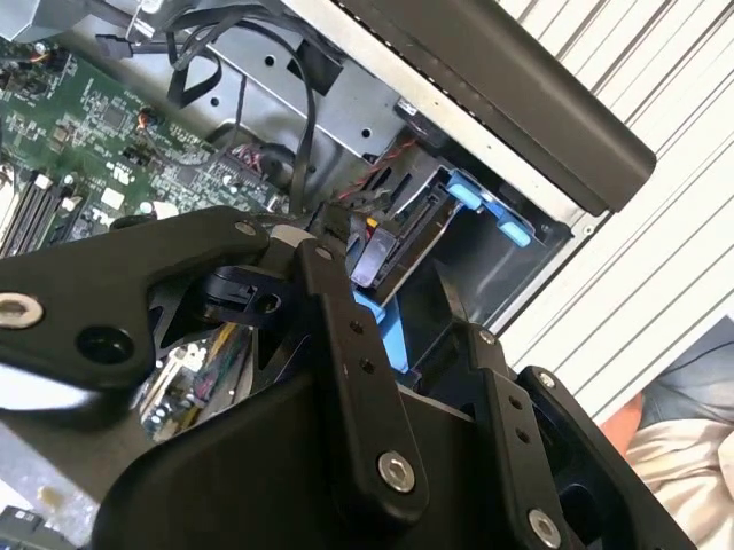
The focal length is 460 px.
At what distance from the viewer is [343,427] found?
0.224 ft

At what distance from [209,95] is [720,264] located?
1.494 ft

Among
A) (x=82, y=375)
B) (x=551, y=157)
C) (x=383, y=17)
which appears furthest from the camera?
(x=551, y=157)

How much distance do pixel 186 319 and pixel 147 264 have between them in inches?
1.06

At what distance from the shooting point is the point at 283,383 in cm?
8.0

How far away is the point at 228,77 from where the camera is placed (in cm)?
30.9

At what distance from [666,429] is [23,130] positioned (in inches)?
32.68

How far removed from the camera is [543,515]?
71 mm

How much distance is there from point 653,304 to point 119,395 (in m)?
0.467

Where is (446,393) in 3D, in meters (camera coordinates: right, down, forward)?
(0.020, 0.030, 0.114)

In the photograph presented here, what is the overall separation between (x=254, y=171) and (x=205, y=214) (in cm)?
23.0

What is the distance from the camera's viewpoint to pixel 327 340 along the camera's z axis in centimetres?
8.4

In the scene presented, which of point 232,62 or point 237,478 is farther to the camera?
point 232,62

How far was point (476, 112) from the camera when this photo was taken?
0.178 meters

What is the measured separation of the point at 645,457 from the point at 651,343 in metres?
0.304

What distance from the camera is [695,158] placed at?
1.198 ft

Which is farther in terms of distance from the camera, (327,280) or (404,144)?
(404,144)

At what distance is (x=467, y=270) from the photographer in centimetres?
27.6

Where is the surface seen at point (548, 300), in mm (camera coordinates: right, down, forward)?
(166, 24, 412)

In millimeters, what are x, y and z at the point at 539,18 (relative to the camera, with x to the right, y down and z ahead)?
(120, -178, 312)

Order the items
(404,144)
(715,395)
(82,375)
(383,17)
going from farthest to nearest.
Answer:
(715,395) → (404,144) → (383,17) → (82,375)

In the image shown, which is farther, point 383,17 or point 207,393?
point 207,393

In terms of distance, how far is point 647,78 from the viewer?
13.29 inches
